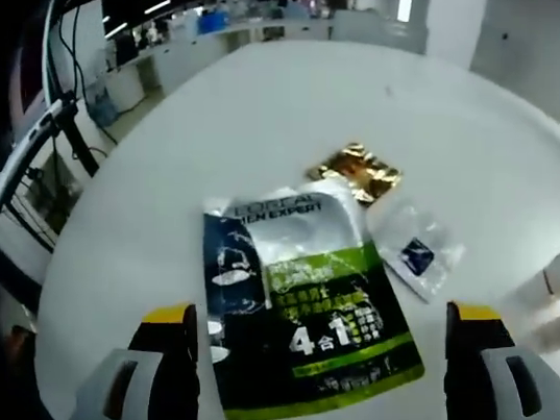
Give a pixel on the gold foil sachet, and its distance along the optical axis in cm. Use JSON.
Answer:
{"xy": [355, 169], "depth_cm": 18.7}

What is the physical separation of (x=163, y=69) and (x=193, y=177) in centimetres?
270.5

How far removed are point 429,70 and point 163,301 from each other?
0.757m

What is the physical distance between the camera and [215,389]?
93 millimetres

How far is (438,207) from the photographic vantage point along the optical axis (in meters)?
0.152

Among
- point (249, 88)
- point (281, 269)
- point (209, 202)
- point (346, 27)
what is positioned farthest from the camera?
point (346, 27)

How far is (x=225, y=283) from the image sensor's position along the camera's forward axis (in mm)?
133

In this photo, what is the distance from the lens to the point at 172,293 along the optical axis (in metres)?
0.134

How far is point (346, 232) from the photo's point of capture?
0.147 metres

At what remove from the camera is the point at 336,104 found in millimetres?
271

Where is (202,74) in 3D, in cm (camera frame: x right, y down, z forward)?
(-20.7, -33.5, 45.6)

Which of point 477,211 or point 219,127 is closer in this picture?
point 477,211

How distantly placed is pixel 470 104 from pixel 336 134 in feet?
1.224

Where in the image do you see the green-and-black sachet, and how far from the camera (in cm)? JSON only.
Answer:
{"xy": [302, 303], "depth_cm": 12.1}

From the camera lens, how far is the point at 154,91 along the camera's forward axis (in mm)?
2503

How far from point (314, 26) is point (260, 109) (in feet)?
6.364

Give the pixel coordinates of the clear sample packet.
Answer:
(413, 249)

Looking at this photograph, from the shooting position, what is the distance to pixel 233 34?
1.849m

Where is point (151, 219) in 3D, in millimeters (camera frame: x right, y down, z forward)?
(-118, 8, 177)

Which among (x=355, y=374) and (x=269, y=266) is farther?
(x=269, y=266)
